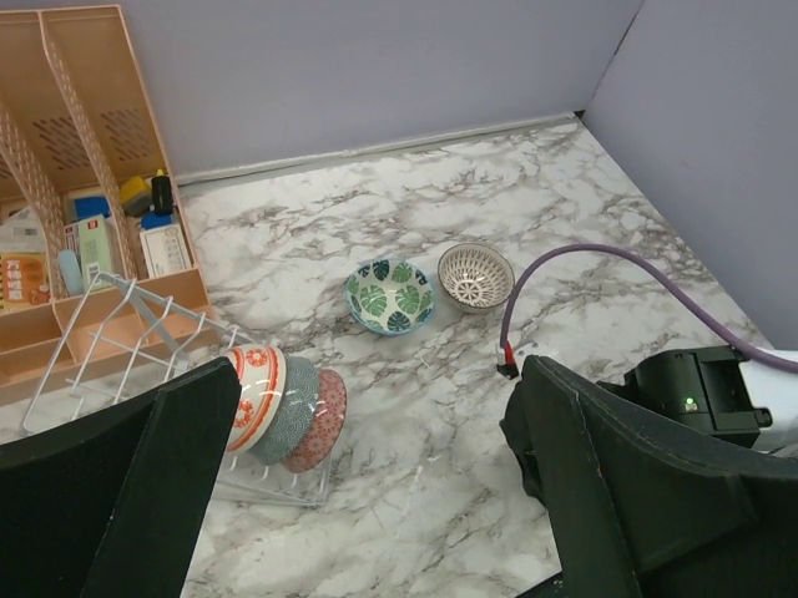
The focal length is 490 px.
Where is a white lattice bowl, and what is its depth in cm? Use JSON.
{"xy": [475, 274], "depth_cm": 75.5}
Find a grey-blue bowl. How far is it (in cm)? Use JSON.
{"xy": [292, 422], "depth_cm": 46.6}
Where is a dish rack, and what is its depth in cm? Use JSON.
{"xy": [67, 398], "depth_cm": 58.4}
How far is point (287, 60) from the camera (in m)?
0.70
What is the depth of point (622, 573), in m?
0.08
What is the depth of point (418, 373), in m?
0.68
